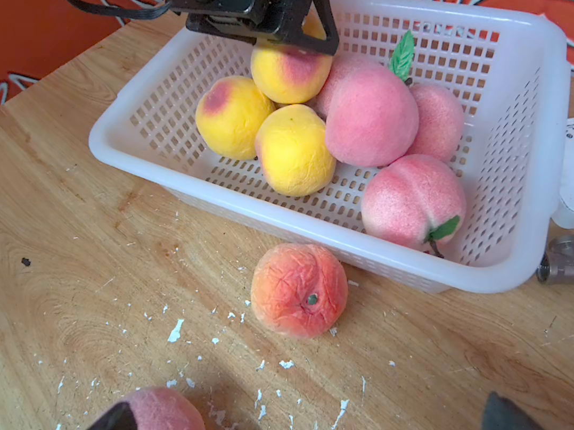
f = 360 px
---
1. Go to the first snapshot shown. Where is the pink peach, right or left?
Right.
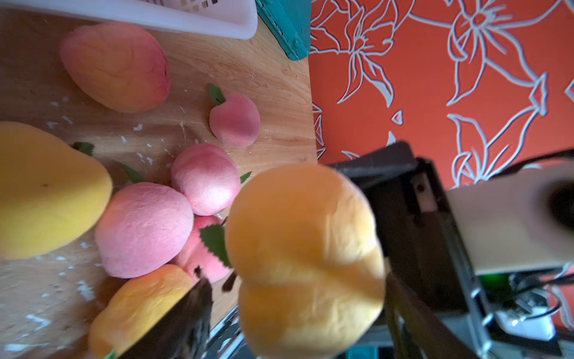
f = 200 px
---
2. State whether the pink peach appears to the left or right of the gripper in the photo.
Left.
